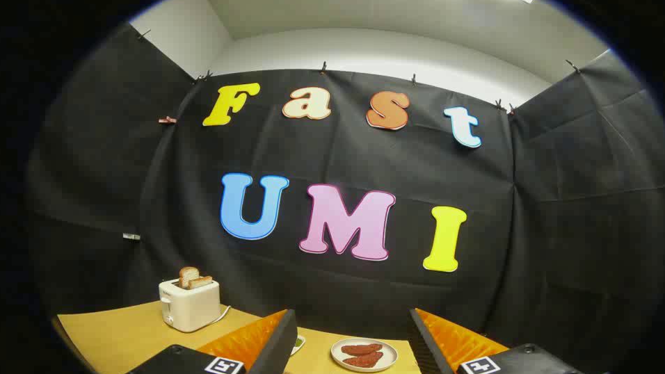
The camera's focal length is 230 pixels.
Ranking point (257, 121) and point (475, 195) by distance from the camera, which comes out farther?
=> Point (257, 121) is deeper.
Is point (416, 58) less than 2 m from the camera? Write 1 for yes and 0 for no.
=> 1
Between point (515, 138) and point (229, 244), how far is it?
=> roughly 1.464 m
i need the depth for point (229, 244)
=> I'd say 0.857 m.
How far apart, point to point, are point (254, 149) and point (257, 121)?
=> 0.181 m
